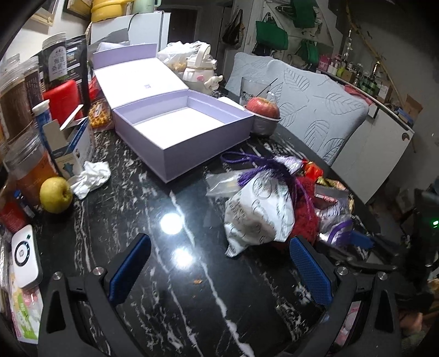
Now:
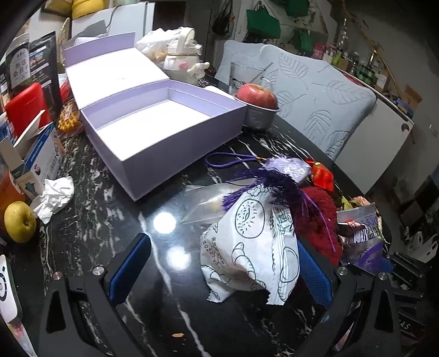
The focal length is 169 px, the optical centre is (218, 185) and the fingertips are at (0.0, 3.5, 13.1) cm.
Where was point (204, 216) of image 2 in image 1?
[222, 192]
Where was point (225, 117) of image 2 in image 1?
[236, 124]
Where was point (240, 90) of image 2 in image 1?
[249, 102]
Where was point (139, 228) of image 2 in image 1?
[170, 202]
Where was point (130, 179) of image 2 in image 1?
[165, 165]
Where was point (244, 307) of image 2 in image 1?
[251, 262]
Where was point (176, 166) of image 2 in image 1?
[199, 159]
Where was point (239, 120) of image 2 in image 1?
[248, 127]
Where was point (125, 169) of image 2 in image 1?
[164, 156]
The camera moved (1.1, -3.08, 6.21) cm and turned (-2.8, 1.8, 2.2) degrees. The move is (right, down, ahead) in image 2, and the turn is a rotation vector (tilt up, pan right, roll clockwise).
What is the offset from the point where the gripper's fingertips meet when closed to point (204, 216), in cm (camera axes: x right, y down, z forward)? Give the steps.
Same point in image 1: (222, 192)
Lens distortion: small
Corrected for the turn = (222, 192) rotated by (2.8, -1.8, -2.2) degrees = (217, 184)
Shift in y = 184 - 216 = -32 px
Pixels from centre = 184 - 185 = -1 px
Depth = (focal length * move down - pixels from centre * move ahead) / shift = (169 * (-3.08) - (-1) * 6.21) / (-32) = (-520.52 - (-6.21)) / (-32) = -514.31 / (-32) = 16.1 cm
Right of the camera = (x - centre x) * depth / focal length = (204 - 218) * 16.1 / 169 = -1.3 cm
Down from the camera = (y - centre y) * depth / focal length = (216 - 185) * 16.1 / 169 = 3.0 cm
From the fingertips = (right, down, depth) - fingertips = (-1.3, 3.0, 16.1) - (0.0, 3.5, 13.1) = (-1.3, -0.5, 3.0) cm
Between the fingers? no
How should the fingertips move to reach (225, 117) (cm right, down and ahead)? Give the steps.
Same point in image 1: (236, 124)
Lens distortion: small
Corrected for the turn = (236, 124) rotated by (2.8, -1.8, -2.2) degrees = (228, 114)
Shift in x = 228 - 225 = 3 px, too small to triangulate
Depth by eye ~ 23.2 cm
Right of the camera ~ 1.0 cm
Down from the camera ~ -9.9 cm
From the fingertips = (right, down, depth) - fingertips = (1.0, -9.9, 23.2) - (0.0, 3.5, 13.1) = (1.0, -13.4, 10.1) cm
Between the fingers? no
